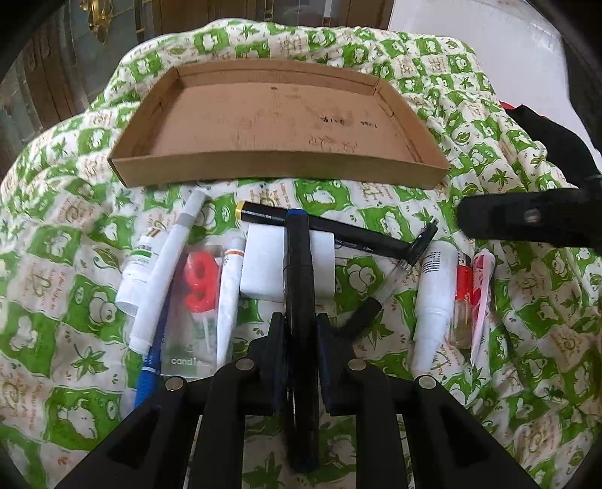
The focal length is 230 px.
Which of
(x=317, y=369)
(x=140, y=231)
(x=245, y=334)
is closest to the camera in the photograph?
(x=317, y=369)

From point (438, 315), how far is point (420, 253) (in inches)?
1.97

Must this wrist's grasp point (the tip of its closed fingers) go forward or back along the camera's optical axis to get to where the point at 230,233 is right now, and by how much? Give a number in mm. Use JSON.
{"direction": "forward", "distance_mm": 33}

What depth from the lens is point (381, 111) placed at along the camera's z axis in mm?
265

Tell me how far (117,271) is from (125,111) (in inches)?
8.18

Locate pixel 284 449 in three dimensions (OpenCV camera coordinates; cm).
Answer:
(-0.6, 8.7, 7.8)

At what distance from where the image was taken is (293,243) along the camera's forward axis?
0.13 meters

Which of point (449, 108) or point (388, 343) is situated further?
point (449, 108)

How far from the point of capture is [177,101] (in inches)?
8.44

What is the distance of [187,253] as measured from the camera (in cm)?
14.4

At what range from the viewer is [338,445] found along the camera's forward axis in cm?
9.6

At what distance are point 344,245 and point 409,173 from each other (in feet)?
0.32

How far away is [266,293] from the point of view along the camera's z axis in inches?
5.21

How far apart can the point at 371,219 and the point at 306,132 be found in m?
0.11

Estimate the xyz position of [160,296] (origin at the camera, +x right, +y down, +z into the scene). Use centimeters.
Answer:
(-7.7, 2.1, 11.3)

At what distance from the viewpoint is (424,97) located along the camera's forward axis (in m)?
0.26

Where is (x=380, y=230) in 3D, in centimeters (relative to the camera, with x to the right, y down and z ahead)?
(6.9, -2.4, 18.1)

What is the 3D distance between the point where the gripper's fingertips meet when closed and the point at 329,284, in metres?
0.03

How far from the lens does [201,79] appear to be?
0.740 ft

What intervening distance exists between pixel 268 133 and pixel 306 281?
0.526 ft

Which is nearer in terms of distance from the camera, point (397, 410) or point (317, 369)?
point (397, 410)

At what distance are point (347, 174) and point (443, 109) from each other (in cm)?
24.2

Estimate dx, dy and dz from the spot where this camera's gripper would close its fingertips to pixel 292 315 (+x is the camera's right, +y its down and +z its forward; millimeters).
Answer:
(-3, -7, -18)

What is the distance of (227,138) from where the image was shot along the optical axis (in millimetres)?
191

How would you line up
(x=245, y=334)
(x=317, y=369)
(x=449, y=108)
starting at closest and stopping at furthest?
(x=317, y=369) → (x=245, y=334) → (x=449, y=108)

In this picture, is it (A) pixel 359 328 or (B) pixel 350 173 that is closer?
(A) pixel 359 328

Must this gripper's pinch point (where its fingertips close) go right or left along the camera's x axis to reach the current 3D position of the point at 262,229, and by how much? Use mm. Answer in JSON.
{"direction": "left", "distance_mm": 22}
